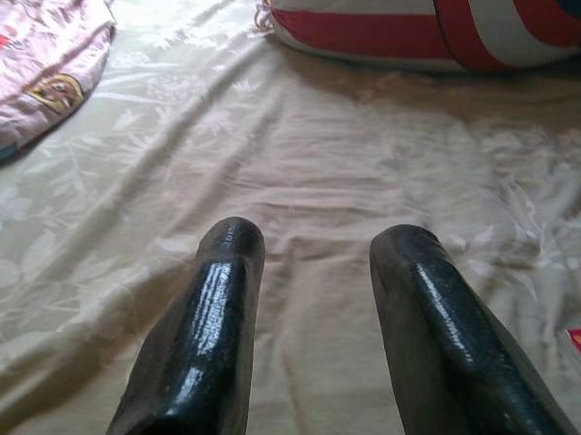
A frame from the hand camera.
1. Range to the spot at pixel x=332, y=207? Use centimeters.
39.7 cm
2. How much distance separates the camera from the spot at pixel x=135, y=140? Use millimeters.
453 mm
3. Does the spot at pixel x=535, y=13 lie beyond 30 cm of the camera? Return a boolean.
true
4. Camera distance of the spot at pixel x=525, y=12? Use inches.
21.7 in
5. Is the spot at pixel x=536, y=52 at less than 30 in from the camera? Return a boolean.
true
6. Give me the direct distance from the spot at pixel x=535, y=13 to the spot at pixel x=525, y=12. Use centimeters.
1.5 cm
